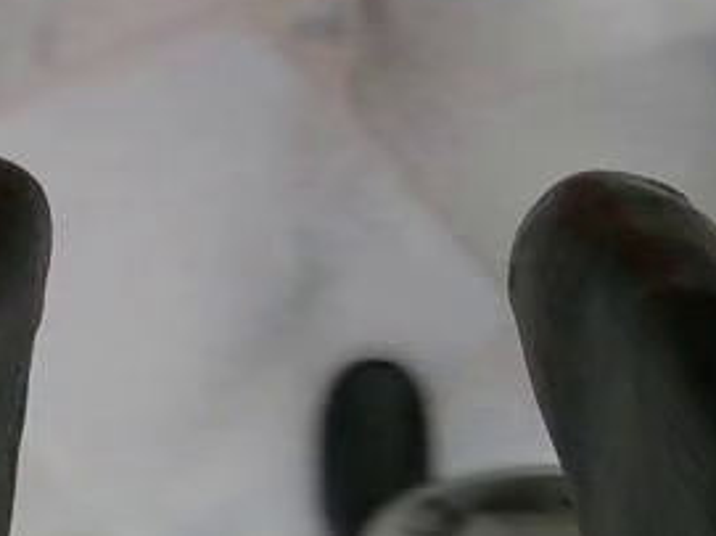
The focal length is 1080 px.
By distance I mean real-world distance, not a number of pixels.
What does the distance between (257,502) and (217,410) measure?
6.1 cm

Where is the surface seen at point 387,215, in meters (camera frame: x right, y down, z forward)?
(0.016, -0.033, 0.674)

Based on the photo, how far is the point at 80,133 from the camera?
2.131 ft

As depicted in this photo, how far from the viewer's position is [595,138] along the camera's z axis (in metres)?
0.69

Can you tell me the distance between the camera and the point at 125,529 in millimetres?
653

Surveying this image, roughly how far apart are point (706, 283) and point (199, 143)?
593 mm

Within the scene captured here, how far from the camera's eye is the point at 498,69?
2.243 feet

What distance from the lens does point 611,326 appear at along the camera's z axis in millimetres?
88

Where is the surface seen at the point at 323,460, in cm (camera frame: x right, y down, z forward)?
(-2.3, 11.6, 66.2)

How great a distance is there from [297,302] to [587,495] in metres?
0.58

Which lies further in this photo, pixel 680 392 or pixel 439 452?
pixel 439 452

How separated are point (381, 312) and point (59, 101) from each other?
0.784 feet

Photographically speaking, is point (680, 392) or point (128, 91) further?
point (128, 91)

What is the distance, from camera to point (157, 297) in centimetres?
65.6

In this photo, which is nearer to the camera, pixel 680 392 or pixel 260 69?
pixel 680 392

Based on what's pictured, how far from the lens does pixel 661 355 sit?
7.9 centimetres

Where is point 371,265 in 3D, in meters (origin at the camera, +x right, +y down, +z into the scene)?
(0.006, -0.002, 0.673)

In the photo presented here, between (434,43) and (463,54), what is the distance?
0.063 feet

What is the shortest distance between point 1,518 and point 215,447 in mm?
580

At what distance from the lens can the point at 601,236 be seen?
0.313 feet

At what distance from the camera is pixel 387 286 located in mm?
674
